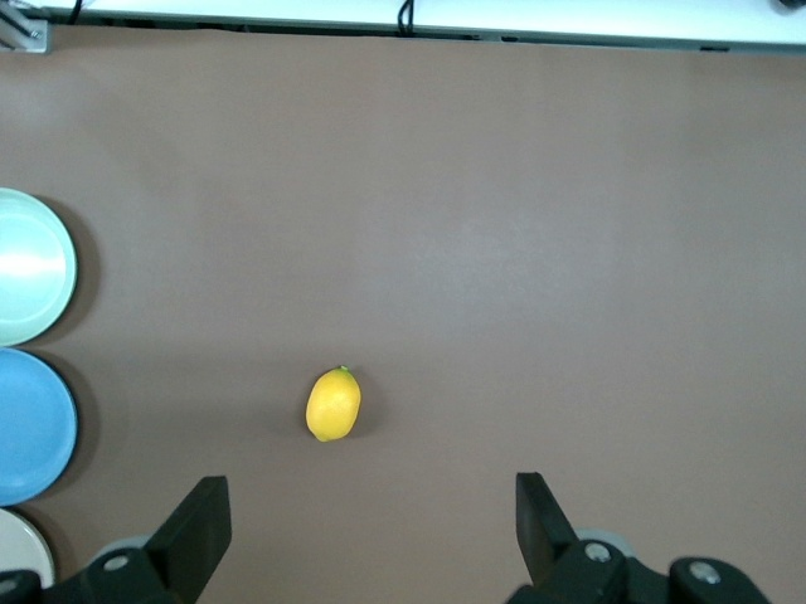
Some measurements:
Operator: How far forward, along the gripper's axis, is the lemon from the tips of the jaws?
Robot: 0.399m
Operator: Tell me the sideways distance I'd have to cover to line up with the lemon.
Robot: 0.070m left
